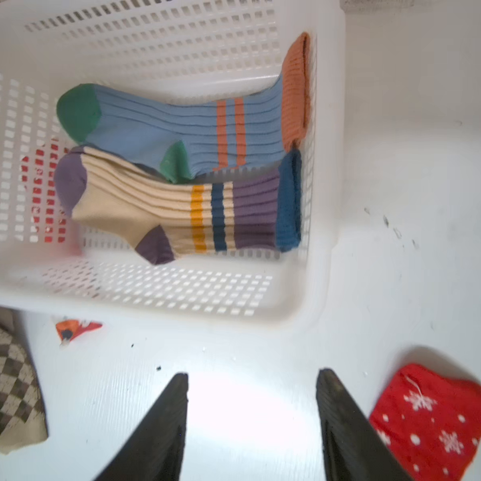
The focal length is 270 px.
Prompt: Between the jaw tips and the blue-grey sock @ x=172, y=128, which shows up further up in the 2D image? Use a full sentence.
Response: The blue-grey sock @ x=172, y=128 is further up in the 2D image.

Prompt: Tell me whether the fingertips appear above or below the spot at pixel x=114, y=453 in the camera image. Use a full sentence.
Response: The fingertips appear above the spot at pixel x=114, y=453 in the camera image.

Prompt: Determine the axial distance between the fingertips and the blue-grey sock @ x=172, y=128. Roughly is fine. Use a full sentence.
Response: Looking down the gripper's axis, the fingertips are behind the blue-grey sock @ x=172, y=128 by 248 millimetres.

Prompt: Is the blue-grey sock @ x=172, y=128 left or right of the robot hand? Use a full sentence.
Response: With the gripper as reference, the blue-grey sock @ x=172, y=128 sits to the left.

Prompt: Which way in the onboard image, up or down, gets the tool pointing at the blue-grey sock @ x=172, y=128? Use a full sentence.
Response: Judging by the wrist camera, the tool tip reaches alignment with the blue-grey sock @ x=172, y=128 by moving up.

